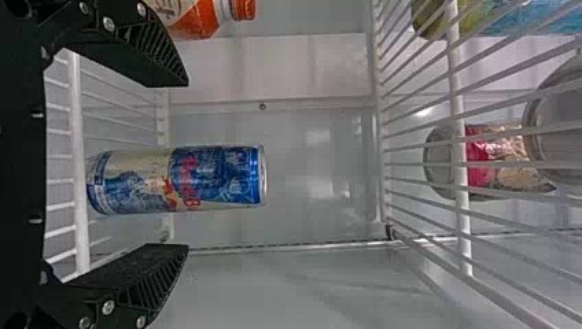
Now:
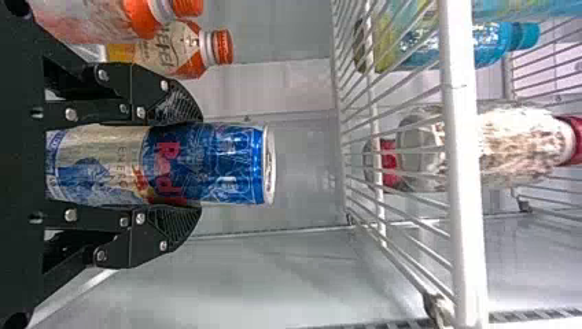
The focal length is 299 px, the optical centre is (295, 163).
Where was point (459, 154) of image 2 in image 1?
out of view
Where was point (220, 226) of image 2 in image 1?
[227, 237]
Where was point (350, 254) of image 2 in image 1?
[411, 282]
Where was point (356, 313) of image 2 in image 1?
out of view
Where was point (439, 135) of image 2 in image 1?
out of view
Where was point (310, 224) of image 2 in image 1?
[339, 236]
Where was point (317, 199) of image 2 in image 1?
[348, 206]
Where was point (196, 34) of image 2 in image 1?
out of view
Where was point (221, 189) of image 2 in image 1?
moved
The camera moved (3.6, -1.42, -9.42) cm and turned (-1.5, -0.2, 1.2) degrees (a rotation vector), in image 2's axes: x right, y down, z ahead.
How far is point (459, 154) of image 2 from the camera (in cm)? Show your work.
In image 1: out of view, so can't triangulate
Estimated depth ~ 14.6 cm
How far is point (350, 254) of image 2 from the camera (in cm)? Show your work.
In image 1: (411, 282)
Lens distortion: small
With the camera's turn undone = (411, 282) rotated by (1.5, 0.2, -1.2) degrees = (413, 271)
Parallax in x = 413 - 350 = 63 px
Pixels from centre = 413 - 295 = 118 px
Depth = (focal length * move right - pixels from centre * move ahead) / parallax = (299 * 3.6 - 118 * (-9.42)) / 63 = (1076.4 - (-1111.56)) / 63 = 2187.96 / 63 = 34.7 cm
